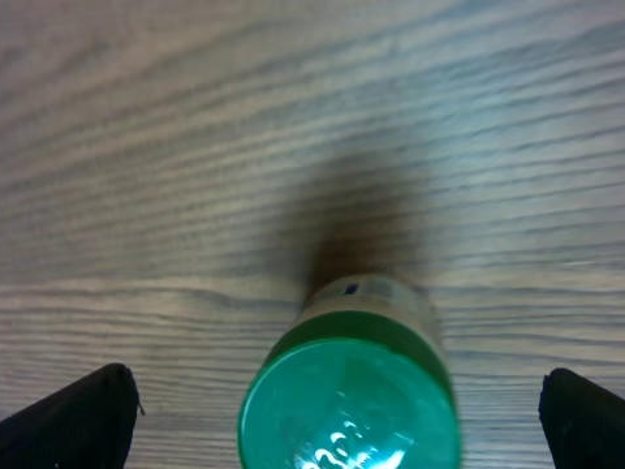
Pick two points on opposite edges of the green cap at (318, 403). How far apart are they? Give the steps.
Actual size ≈ 5.7 cm
Opposite edges: (244, 403), (452, 403)
Size in the image = 452 - 244 = 208 px
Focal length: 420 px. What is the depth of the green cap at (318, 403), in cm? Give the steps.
Depth = focal length × actual size / size in the image = 420 × 5.7 / 208 = 11.5 cm
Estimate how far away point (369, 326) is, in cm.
12.3
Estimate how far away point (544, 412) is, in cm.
9.4
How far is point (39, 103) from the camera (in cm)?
21.1
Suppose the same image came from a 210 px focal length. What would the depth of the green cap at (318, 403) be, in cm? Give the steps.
Depth = focal length × actual size / size in the image = 210 × 5.7 / 208 = 5.8 cm
